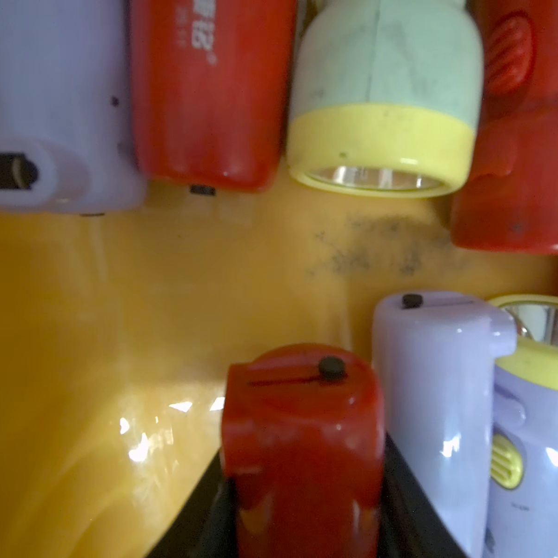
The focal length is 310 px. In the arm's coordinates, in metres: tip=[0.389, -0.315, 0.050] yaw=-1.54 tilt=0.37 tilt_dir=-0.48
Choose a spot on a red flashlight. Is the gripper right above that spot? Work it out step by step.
Red flashlight: at (303, 421)
Spot straight below the gripper: (314, 447)
Offset right in the picture: about -0.007 m
Offset up in the picture: about 0.025 m
Picture right, in the arm's axes = (cos(yaw), sin(yaw)) = (cos(-1.54), sin(-1.54)) = (0.031, -1.000)
Picture up, in the arm's axes = (-sin(yaw), cos(yaw)) = (1.000, 0.031)
Move = offset right * picture right + offset up * picture up = -0.007 * (0.031, -1.000) + 0.025 * (1.000, 0.031) = (0.025, 0.008) m
Target = tip + move = (0.389, -0.315) + (0.025, 0.008) = (0.414, -0.307) m
Length of the move = sqrt(0.025^2 + 0.008^2) = 0.026 m
Lined up (within 0.02 m)? 0.026 >= 0.02, so no
